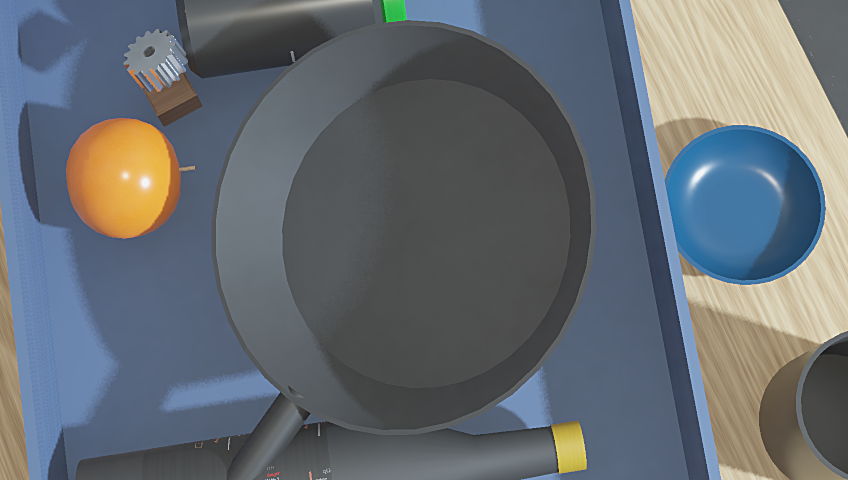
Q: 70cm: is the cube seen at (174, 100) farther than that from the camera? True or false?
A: true
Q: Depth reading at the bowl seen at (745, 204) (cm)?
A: roughly 103.2cm
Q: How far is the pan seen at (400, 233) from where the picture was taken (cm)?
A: roughly 95.5cm
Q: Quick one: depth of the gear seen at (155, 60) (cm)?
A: roughly 97.9cm
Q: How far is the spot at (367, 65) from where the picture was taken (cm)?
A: roughly 95.3cm
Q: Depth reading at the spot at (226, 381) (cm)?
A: roughly 101.2cm
